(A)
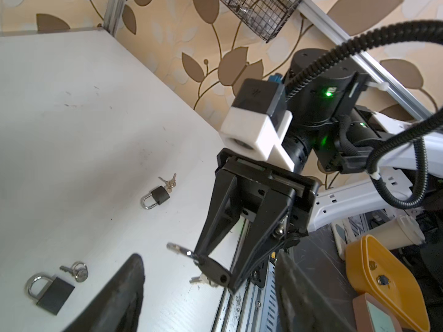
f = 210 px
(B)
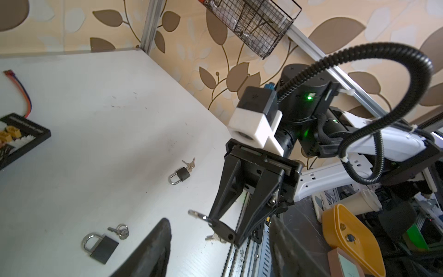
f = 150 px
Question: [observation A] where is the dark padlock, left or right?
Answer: Left.

